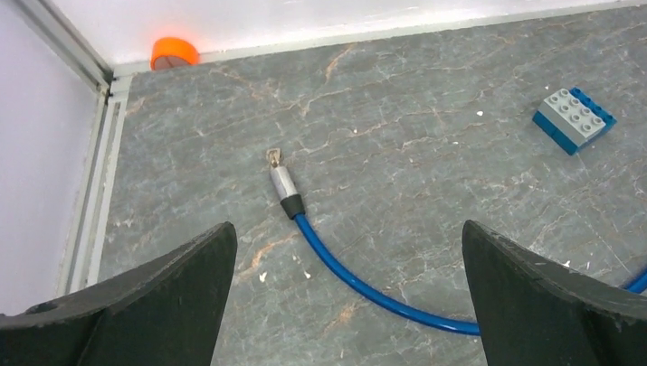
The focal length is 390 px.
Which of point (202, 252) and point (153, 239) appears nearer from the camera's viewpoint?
point (202, 252)

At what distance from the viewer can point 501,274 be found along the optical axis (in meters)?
0.11

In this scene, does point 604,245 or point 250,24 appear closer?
point 604,245

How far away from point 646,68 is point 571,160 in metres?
0.19

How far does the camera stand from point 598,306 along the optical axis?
6.8 cm

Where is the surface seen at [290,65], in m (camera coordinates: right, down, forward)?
(-0.045, -0.164, 0.549)

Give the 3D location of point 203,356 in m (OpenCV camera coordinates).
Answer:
(-0.036, 0.052, 0.120)

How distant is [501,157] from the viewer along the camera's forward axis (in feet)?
1.46

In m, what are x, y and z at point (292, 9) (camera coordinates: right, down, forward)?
(-0.041, -0.237, 0.538)

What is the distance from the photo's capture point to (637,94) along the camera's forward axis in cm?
46.0

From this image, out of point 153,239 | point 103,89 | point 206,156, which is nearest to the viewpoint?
point 153,239

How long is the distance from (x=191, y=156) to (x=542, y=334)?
474 millimetres

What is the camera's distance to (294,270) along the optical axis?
419 mm

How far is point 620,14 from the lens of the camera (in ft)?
1.71

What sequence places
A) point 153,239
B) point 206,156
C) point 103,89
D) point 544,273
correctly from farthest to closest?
point 103,89 > point 206,156 > point 153,239 > point 544,273

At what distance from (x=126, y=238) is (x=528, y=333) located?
463 millimetres

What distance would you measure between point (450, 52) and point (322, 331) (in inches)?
15.54

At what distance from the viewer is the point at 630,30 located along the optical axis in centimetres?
50.6

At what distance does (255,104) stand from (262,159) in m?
0.09

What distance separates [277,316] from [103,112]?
0.41 m

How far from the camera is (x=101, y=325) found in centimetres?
7.3

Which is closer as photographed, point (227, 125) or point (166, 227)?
point (166, 227)

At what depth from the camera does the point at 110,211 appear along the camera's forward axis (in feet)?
1.58
